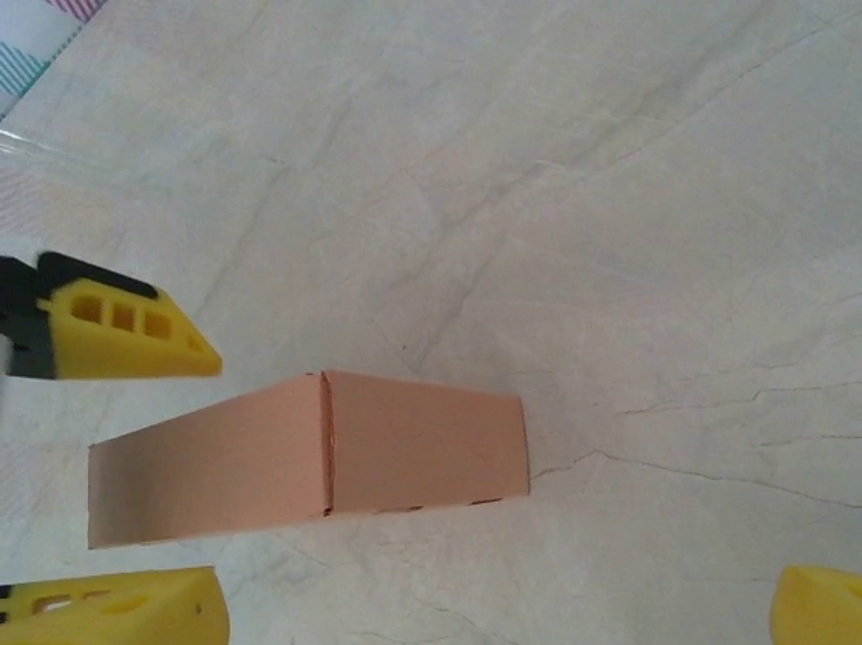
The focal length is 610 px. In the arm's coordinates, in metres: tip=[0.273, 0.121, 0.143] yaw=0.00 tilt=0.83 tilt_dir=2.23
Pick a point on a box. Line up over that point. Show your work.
Box: at (309, 455)
Going straight down, the gripper lands at: (719, 530)
Gap right in the image ≈ -0.082 m
Gap up in the image ≈ 0.024 m
Image right, in the arm's axes = (cos(yaw), sin(yaw)) = (cos(0.00), sin(0.00)) = (1.000, 0.000)
Image up, in the arm's axes = (-sin(yaw), cos(yaw)) = (0.000, 1.000)
Move = gap right × image right + gap up × image up = -0.082 × (1.000, 0.000) + 0.024 × (0.000, 1.000) = (-0.082, 0.024) m
Target = tip + move = (0.273, 0.121) + (-0.082, 0.024) = (0.191, 0.145) m
Length of the move = √((-0.082)² + 0.024²) = 0.085 m
Lined up already (within 0.02 m)? 0.085 ≥ 0.02, so no
